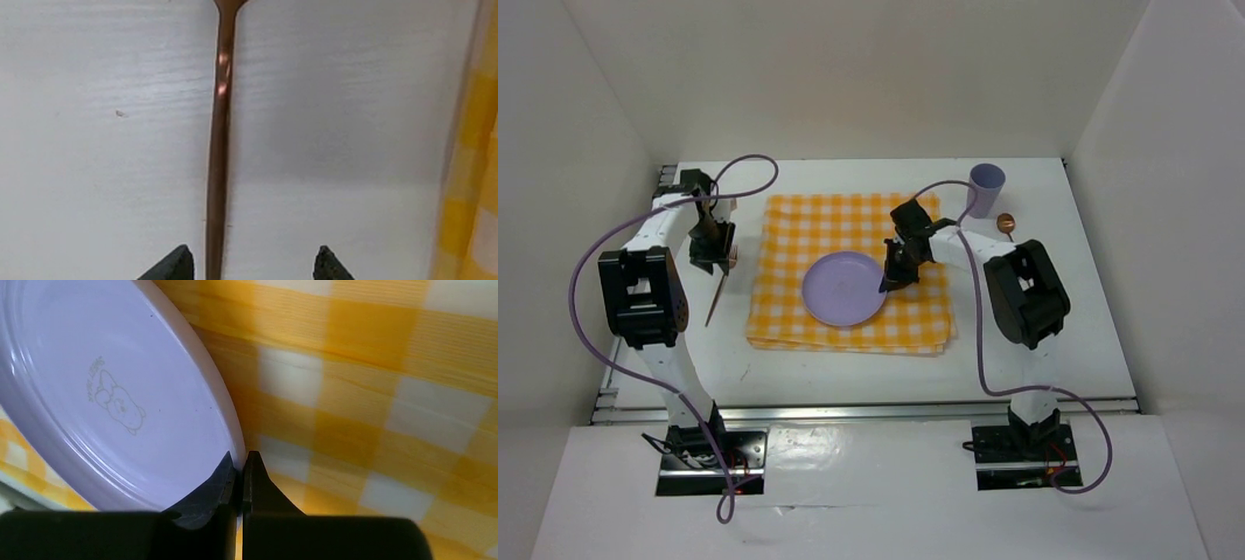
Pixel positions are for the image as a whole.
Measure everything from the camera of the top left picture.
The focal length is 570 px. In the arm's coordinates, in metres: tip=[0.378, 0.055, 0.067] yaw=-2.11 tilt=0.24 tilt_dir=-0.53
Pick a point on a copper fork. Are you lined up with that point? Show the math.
Copper fork: pixel (221, 58)
Where the gripper would land: (257, 146)
Gap right in the picture: about -0.010 m
Gap up in the picture: about 0.034 m
Picture right, in the arm's axes = (cos(yaw), sin(yaw)) = (cos(-2.11), sin(-2.11)) = (-0.513, -0.858)
Picture up, in the arm's axes = (-sin(yaw), cos(yaw)) = (0.858, -0.513)
Move = gap right * picture right + gap up * picture up = -0.010 * (-0.513, -0.858) + 0.034 * (0.858, -0.513) = (0.034, -0.009) m
Target = tip + move = (0.378, 0.055) + (0.034, -0.009) = (0.412, 0.046) m
Distance to move = sqrt(0.034^2 + (-0.009)^2) = 0.035 m
Lined up (within 0.02 m)? 0.035 >= 0.02, so no
